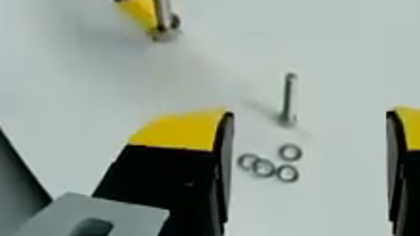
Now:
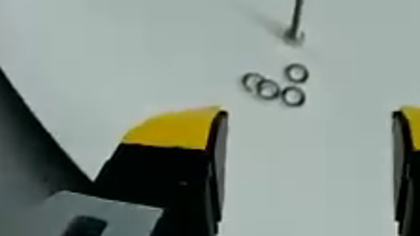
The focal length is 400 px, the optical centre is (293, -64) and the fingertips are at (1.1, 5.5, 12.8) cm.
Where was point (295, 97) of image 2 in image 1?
[290, 174]
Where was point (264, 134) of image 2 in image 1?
[261, 208]
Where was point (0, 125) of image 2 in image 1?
[14, 199]
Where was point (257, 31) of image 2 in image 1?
[251, 115]
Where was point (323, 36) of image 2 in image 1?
[315, 115]
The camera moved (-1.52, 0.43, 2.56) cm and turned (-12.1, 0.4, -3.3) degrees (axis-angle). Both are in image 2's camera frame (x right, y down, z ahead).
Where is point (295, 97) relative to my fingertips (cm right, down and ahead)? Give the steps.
Same point in image 1: (290, 174)
Lens distortion: too large to triangulate
Estimated depth ≈ 27.8 cm
Right of the camera ≈ 0.2 cm
Down from the camera ≈ 11.8 cm
Offset = (right, down, depth) - fingertips = (0.2, 11.8, 27.8) - (1.1, 5.5, 12.8) = (-0.9, 6.3, 15.0) cm
Between the fingers? no
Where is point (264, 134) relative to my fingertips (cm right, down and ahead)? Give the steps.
Same point in image 1: (261, 208)
Lens distortion: too large to triangulate
Estimated depth ≈ 25.1 cm
Right of the camera ≈ -2.0 cm
Down from the camera ≈ 13.7 cm
Offset = (right, down, depth) - fingertips = (-2.0, 13.7, 25.1) - (1.1, 5.5, 12.8) = (-3.1, 8.2, 12.3) cm
Between the fingers? no
